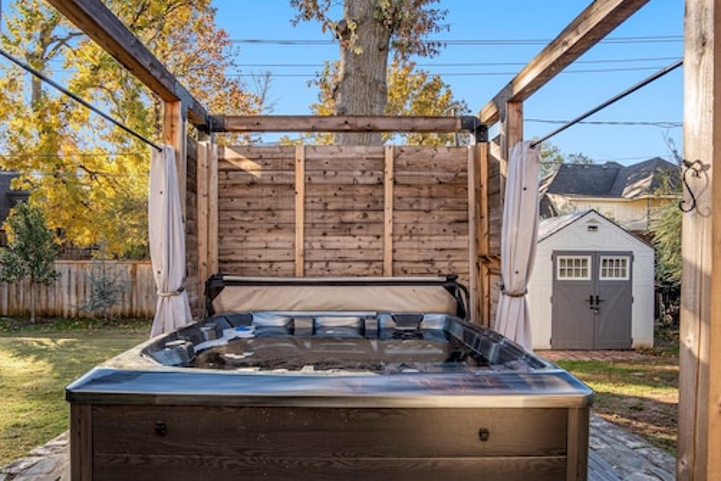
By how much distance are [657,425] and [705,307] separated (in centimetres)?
240

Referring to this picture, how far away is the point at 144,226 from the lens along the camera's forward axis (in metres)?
10.3

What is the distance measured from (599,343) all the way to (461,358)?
4985 mm

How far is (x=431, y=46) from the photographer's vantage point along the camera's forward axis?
6.56 meters

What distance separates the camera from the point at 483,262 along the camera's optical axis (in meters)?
4.34

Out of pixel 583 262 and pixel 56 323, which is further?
pixel 56 323

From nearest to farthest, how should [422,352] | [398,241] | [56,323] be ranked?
1. [422,352]
2. [398,241]
3. [56,323]

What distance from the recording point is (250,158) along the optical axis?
452 cm

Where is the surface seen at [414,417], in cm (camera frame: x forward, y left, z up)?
(164, -17, -56)

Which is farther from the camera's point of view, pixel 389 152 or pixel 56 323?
pixel 56 323

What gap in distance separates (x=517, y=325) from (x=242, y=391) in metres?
2.23

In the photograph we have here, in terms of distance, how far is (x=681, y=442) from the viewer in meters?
1.86

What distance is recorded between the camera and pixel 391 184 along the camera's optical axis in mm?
4503

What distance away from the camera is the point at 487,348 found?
9.54ft

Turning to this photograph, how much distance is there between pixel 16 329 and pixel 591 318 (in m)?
8.88

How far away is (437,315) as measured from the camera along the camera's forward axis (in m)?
4.13

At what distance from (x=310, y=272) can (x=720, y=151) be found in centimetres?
317

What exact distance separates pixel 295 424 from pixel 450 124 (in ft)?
11.0

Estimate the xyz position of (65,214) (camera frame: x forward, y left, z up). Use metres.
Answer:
(8.82, 5.04, 0.44)

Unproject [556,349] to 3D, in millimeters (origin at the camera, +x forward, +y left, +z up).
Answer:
(7315, -2733, -1528)

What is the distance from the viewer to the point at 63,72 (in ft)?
30.2

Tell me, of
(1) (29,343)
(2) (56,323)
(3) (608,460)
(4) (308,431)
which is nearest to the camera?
(4) (308,431)

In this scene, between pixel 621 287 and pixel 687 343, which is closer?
pixel 687 343
